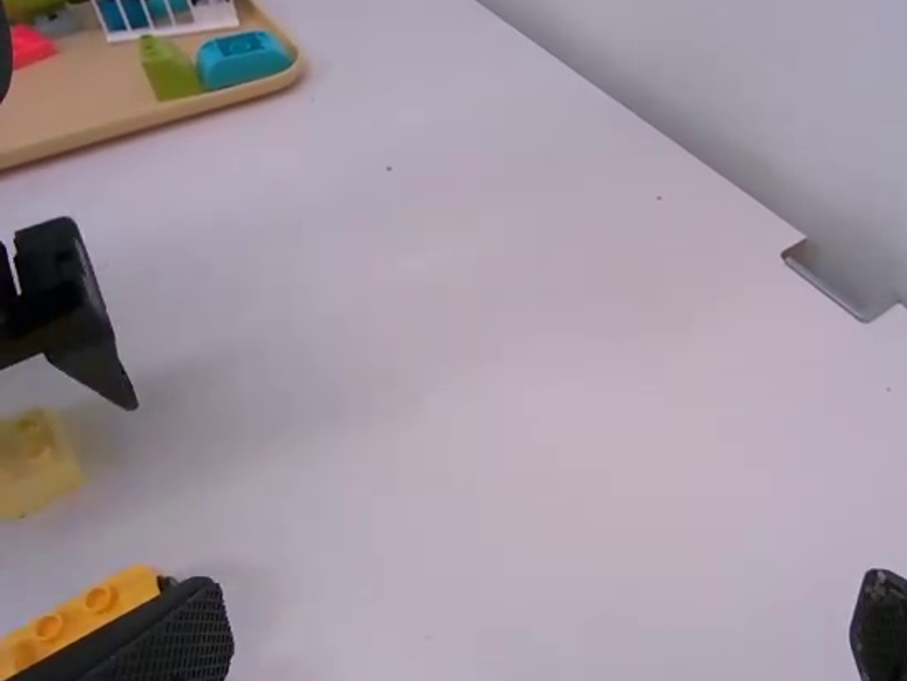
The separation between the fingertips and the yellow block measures 262 millimetres.
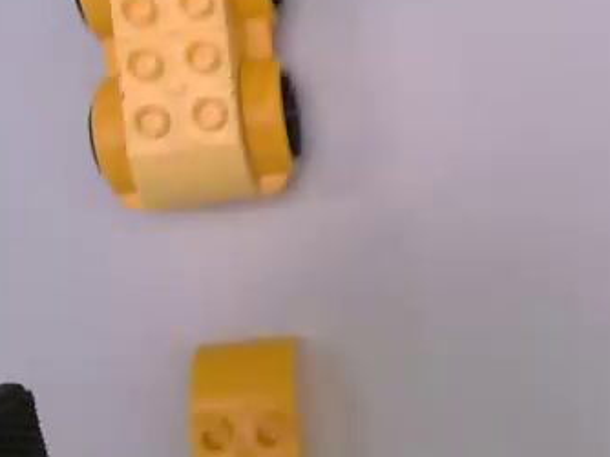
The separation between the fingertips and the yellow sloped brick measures 129 millimetres.
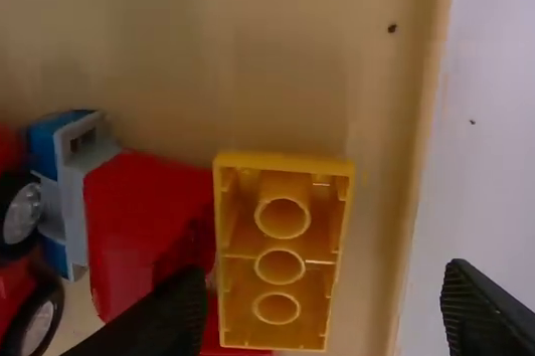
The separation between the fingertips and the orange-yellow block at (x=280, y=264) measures 17 millimetres.
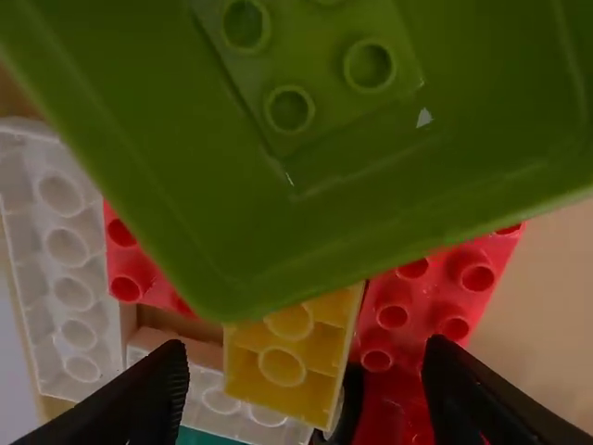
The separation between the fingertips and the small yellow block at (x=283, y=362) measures 7 millimetres.
